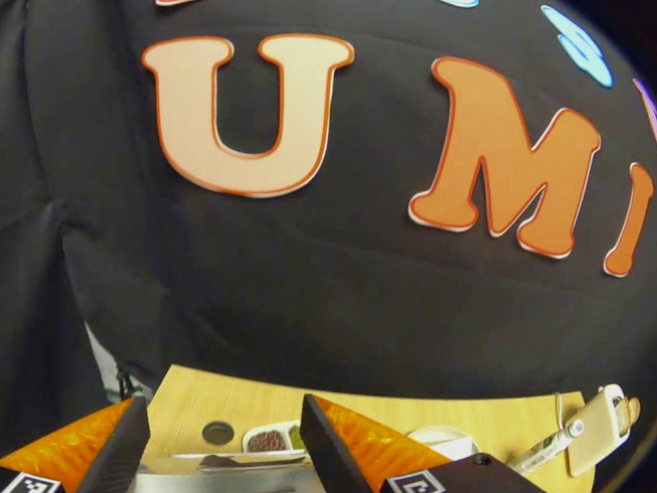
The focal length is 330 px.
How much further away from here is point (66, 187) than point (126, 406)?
Roughly 39.8 centimeters
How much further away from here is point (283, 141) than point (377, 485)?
Roughly 38.3 centimeters
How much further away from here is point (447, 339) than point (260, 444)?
Roughly 17.5 centimeters
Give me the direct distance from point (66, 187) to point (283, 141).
Roughly 47.9 centimeters
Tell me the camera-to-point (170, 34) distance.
Roughly 37.4 centimeters
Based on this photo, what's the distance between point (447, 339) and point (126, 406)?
Roughly 61.5 centimeters
